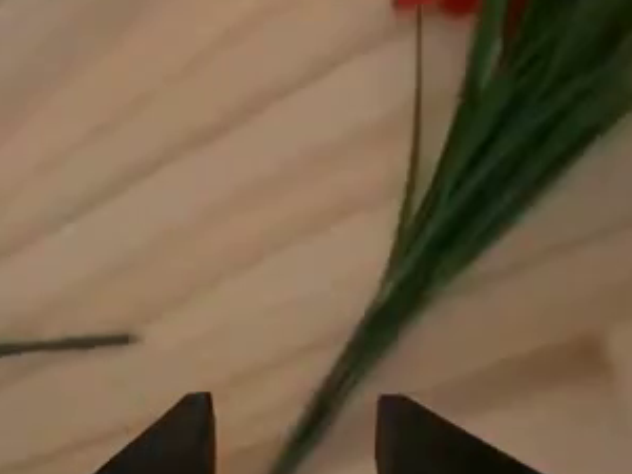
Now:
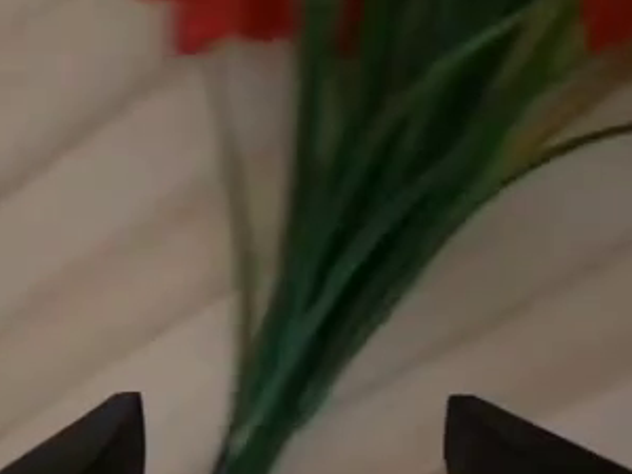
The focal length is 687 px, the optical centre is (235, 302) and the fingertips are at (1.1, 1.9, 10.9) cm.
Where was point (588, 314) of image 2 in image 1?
out of view
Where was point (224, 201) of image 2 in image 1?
[410, 125]
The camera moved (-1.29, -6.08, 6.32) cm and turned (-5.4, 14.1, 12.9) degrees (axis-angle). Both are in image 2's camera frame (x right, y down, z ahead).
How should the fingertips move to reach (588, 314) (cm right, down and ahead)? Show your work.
In image 1: out of view, so can't triangulate
Estimated depth: about 15.1 cm
Right of the camera = (x - centre x) * depth / focal length = (588 - 235) * 15.1 / 687 = 7.8 cm
Down from the camera = (y - centre y) * depth / focal length = (314 - 302) * 15.1 / 687 = 0.3 cm
From the fingertips = (right, down, depth) - fingertips = (7.8, 0.3, 15.1) - (1.1, 1.9, 10.9) = (6.7, -1.6, 4.2) cm
Between the fingers? no
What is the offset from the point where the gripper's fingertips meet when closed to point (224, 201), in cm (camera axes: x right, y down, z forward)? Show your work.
In image 1: (410, 125)
Lens distortion: small
With the camera's turn undone = (410, 125) rotated by (5.4, -14.1, -12.9) degrees = (190, 43)
Disparity in y = 43 - 201 = -158 px
Pixels from centre = 43 - 302 = -259 px
Depth = (focal length * move down - pixels from centre * move ahead) / disparity = (687 * (-6.08) - (-259) * 6.32) / (-158) = (-4176.96 - (-1636.88)) / (-158) = -2540.08 / (-158) = 16.1 cm
Right of the camera = (x - centre x) * depth / focal length = (224 - 235) * 16.1 / 687 = -0.3 cm
Down from the camera = (y - centre y) * depth / focal length = (201 - 302) * 16.1 / 687 = -2.4 cm
From the fingertips = (right, down, depth) - fingertips = (-0.3, -2.4, 16.1) - (1.1, 1.9, 10.9) = (-1.4, -4.3, 5.2) cm
Between the fingers? no
